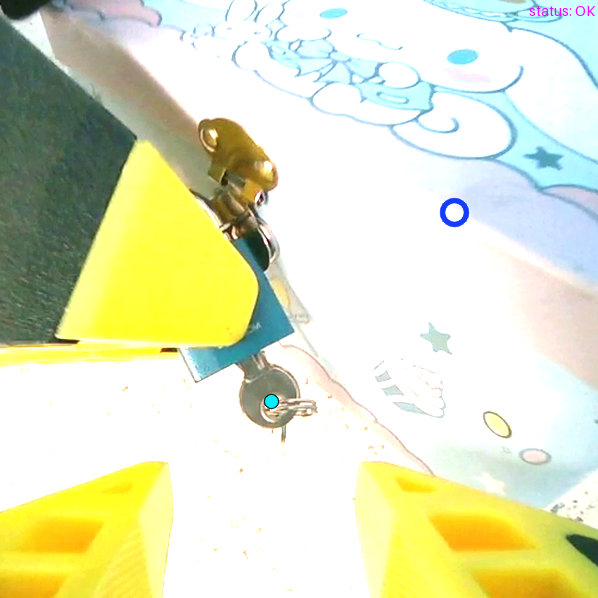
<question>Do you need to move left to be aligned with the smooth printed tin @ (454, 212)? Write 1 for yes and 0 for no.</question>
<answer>0</answer>
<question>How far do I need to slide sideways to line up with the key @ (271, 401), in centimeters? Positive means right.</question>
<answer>0.2</answer>
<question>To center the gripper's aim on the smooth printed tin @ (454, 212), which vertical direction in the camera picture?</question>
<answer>up</answer>
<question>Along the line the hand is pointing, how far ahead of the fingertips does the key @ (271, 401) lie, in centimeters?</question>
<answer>1.8</answer>
